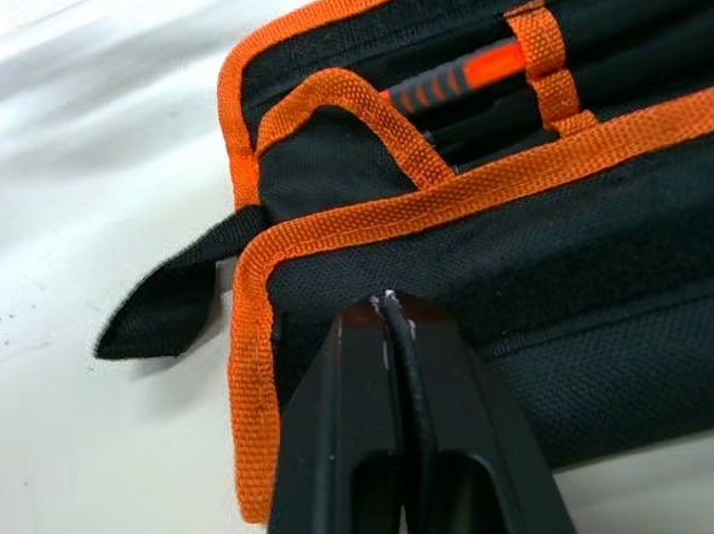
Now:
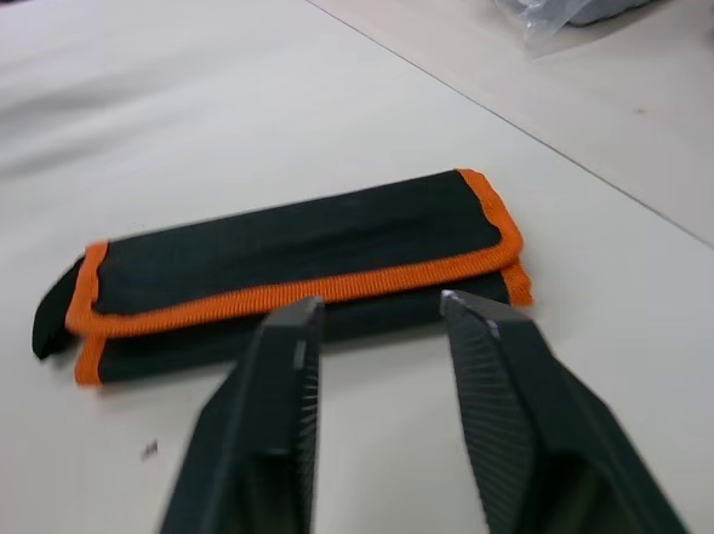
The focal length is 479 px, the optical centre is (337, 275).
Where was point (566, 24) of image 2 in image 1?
out of view
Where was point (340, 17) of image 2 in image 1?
out of view
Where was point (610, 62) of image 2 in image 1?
out of view
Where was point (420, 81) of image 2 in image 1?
out of view
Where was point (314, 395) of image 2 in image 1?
on the gripper
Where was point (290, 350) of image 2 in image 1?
on the gripper
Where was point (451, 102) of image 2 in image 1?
out of view
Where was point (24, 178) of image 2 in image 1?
[104, 105]
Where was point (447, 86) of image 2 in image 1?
out of view
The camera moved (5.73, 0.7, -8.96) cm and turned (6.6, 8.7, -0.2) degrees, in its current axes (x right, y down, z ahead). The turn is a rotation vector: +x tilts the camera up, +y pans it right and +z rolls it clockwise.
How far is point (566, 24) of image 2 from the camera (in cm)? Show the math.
Same point in image 1: out of view, so can't triangulate
Depth ≈ 32.4 cm
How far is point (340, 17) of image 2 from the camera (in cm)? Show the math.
Same point in image 1: out of view, so can't triangulate
Depth ≈ 39.5 cm
